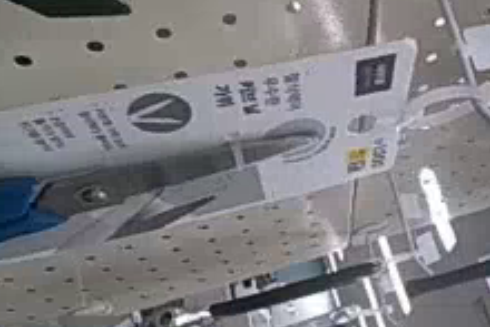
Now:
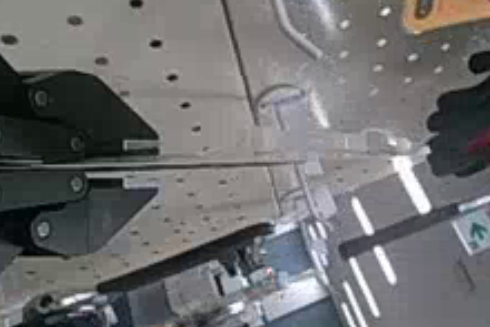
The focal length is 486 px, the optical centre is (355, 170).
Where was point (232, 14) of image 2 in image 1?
hidden
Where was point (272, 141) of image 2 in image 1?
[366, 178]
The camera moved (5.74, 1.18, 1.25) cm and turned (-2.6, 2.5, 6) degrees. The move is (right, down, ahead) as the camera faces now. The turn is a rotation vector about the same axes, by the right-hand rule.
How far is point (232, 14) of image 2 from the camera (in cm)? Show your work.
Match in image 1: hidden, so can't triangulate
Depth by eye: about 26.1 cm
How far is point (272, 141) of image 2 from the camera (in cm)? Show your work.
Match in image 1: (366, 178)
Lens distortion: small
Without the rotation = (366, 178) rotated by (2.6, -2.5, -6) degrees = (344, 156)
Disparity in x = 344 - 272 = 72 px
Pixels from centre = 344 - 355 = -11 px
Depth = (focal length * move right - pixels from centre * move ahead) / disparity = (486 * 5.74 - (-11) * 1.25) / 72 = (2789.64 - (-13.75)) / 72 = 2803.39 / 72 = 38.9 cm
